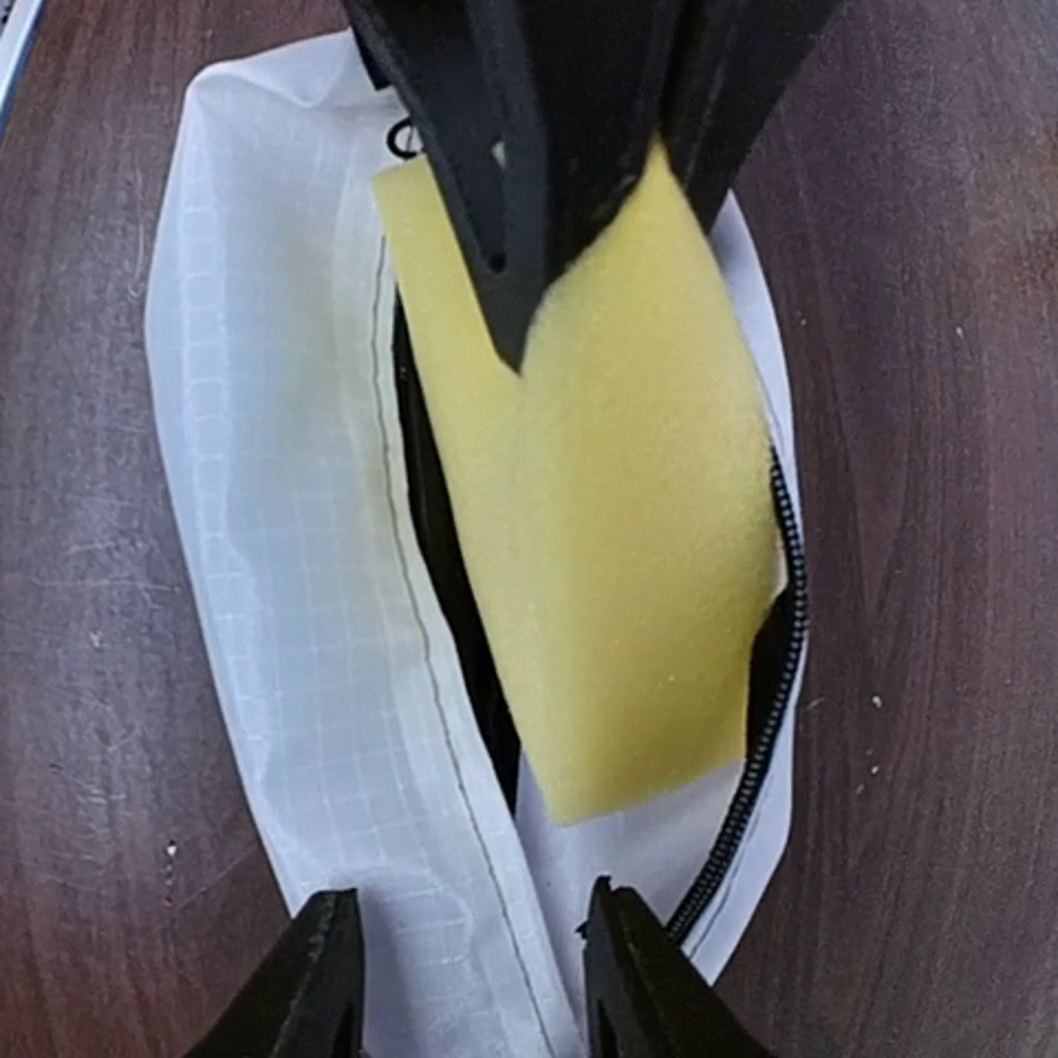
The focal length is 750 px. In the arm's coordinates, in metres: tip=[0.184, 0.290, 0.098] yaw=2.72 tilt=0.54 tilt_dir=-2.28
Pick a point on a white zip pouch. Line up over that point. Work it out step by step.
White zip pouch: pixel (375, 794)
Where the gripper would land: (466, 904)
Error right in the image ~ -0.012 m
Error up in the image ~ 0.017 m
Image right, in the arm's axes = (cos(yaw), sin(yaw)) = (cos(2.72), sin(2.72)) = (-0.912, 0.409)
Image up, in the arm's axes = (-sin(yaw), cos(yaw)) = (-0.409, -0.912)
Move = error right * image right + error up * image up = -0.012 * (-0.912, 0.409) + 0.017 * (-0.409, -0.912) = (0.004, -0.020) m
Target = tip + move = (0.184, 0.290) + (0.004, -0.020) = (0.188, 0.270) m
Distance to move = sqrt(0.004**2 + (-0.020)**2) = 0.02040 m
Already lined up (within 0.02 m)? 0.02040 >= 0.02, so no
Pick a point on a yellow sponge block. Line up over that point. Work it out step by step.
Yellow sponge block: pixel (607, 468)
Where the gripper would land: (466, 904)
Error right in the image ~ 0.010 m
Error up in the image ~ 0.057 m
Image right, in the arm's axes = (cos(yaw), sin(yaw)) = (cos(2.72), sin(2.72)) = (-0.912, 0.409)
Image up, in the arm's axes = (-sin(yaw), cos(yaw)) = (-0.409, -0.912)
Move = error right * image right + error up * image up = 0.010 * (-0.912, 0.409) + 0.057 * (-0.409, -0.912) = (-0.032, -0.048) m
Target = tip + move = (0.184, 0.290) + (-0.032, -0.048) = (0.152, 0.242) m
Distance to move = sqrt((-0.032)**2 + (-0.048)**2) = 0.058 m
Already lined up (within 0.02 m)? 0.058 >= 0.02, so no
